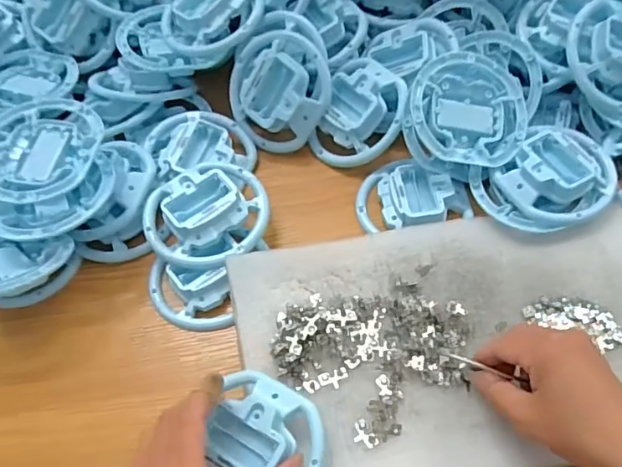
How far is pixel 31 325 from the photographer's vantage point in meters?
0.439

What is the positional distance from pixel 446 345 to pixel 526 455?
0.097 metres

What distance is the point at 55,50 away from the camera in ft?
1.939

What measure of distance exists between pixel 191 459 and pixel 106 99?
38.4 centimetres

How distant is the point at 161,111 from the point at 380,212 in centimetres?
24.8

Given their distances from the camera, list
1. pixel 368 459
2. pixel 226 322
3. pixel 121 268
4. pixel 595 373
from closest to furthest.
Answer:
1. pixel 595 373
2. pixel 368 459
3. pixel 226 322
4. pixel 121 268

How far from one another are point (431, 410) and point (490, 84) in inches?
11.49

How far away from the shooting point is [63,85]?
0.546 meters

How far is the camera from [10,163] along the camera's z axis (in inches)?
17.86

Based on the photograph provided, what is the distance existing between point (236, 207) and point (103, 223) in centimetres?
11.9

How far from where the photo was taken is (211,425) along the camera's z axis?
0.336 meters

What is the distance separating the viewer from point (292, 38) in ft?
1.669

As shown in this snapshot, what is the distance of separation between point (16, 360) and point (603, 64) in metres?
0.539

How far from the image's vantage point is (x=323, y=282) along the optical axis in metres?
0.431

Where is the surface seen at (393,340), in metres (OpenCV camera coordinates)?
(0.064, 0.083, 0.386)

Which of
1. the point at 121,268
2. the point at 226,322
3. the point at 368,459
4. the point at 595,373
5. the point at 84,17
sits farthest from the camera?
the point at 84,17

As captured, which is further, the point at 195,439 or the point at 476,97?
the point at 476,97

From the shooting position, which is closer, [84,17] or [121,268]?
[121,268]

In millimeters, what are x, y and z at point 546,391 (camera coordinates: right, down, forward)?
(138, 92, 285)

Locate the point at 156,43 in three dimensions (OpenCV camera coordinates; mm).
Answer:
(-145, -175, 549)

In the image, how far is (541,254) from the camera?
42.5 cm

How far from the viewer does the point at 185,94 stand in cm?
56.2

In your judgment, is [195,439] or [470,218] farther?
[470,218]
